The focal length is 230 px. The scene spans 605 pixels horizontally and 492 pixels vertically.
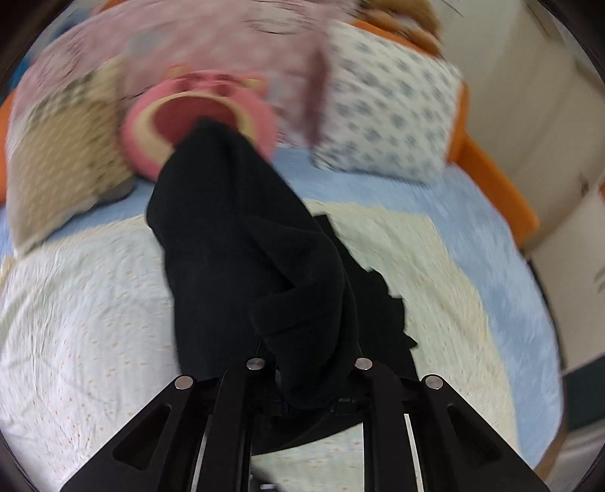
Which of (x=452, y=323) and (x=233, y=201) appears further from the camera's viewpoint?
(x=452, y=323)

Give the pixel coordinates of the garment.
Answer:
(257, 265)

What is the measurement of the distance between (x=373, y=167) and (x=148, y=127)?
0.510 meters

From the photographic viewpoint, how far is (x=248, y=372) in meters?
0.075

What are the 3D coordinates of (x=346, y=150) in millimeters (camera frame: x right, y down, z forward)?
(98, -251, 485)

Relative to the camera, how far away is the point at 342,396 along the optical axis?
0.227 ft

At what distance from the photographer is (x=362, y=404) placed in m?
0.066

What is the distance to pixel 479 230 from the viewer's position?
0.527m

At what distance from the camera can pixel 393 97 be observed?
1.273 ft

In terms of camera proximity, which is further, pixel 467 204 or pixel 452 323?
pixel 467 204

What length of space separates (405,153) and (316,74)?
0.326m

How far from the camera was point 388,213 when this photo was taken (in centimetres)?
47.9

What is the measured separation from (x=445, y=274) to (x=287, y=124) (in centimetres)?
53.1

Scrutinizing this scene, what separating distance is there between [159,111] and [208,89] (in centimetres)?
10.1

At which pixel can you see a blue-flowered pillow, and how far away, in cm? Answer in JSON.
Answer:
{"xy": [390, 121], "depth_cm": 42.5}

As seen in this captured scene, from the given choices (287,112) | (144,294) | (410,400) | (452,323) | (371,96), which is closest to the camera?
(410,400)

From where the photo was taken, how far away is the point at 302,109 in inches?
21.24

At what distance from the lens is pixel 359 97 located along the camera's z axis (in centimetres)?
39.6

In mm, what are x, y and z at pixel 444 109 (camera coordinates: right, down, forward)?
(358, -383, 419)

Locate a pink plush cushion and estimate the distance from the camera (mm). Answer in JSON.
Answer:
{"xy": [197, 110], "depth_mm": 317}
